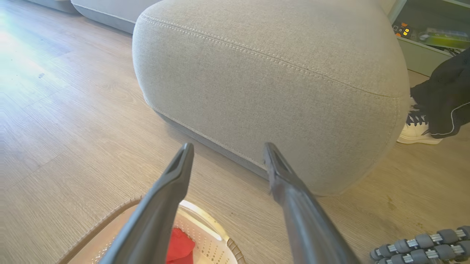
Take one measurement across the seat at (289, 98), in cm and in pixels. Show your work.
Physical size ≈ 53.9 cm
Endpoints: (144, 98), (409, 98)
Apparent size = 409 - 144 = 265 px
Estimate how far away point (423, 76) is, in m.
1.113
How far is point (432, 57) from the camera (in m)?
1.059
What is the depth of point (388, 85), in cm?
24.1
